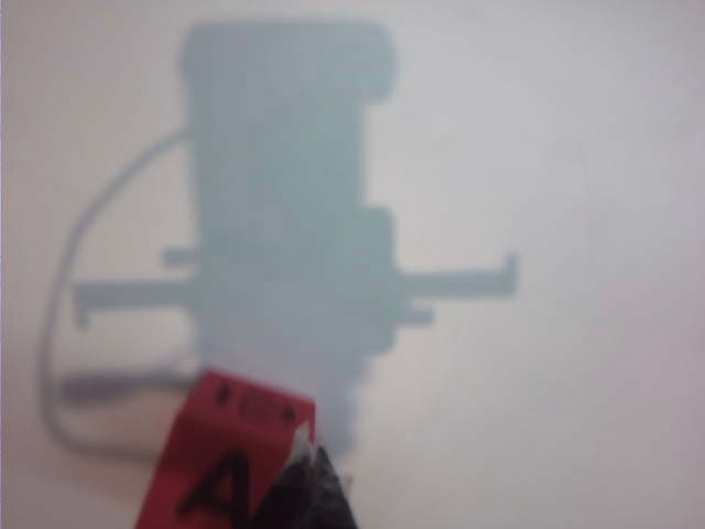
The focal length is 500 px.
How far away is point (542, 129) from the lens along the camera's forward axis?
22.0 cm

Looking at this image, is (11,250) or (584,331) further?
(584,331)

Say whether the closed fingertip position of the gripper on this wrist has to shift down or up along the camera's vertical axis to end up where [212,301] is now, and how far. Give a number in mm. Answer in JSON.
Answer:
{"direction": "up", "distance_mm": 20}

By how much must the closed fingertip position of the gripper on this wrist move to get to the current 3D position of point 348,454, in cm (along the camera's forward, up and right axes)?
(13.7, -5.2, 0.4)

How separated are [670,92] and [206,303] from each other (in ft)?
0.738

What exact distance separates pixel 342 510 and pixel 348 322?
5.76 inches

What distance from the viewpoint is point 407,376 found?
9.07 inches

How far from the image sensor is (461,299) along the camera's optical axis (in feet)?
0.746

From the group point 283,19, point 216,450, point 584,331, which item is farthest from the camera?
point 584,331

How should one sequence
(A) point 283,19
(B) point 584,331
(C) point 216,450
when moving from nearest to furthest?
(C) point 216,450 → (A) point 283,19 → (B) point 584,331

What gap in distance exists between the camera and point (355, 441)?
0.763 ft

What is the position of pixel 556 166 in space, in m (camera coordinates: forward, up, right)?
(0.223, 0.043, 0.088)

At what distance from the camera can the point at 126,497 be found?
228mm

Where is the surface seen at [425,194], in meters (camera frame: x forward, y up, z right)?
(0.220, 0.030, 0.029)

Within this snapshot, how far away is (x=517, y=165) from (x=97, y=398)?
0.691 feet

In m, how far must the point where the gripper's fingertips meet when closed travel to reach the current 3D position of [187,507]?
0.109

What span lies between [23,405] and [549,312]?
237 millimetres

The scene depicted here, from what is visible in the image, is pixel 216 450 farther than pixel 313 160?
No

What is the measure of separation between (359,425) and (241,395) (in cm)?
5.8

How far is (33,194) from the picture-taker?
0.207m

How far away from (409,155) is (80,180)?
0.138m

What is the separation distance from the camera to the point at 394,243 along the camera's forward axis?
0.222 metres

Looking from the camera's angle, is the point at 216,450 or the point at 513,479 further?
the point at 513,479

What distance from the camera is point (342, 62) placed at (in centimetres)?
21.1

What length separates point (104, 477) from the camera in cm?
22.6

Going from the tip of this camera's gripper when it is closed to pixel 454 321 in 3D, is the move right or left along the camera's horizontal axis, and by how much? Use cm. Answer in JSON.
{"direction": "right", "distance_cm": 5.3}

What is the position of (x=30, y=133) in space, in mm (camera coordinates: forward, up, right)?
(204, 52, -134)
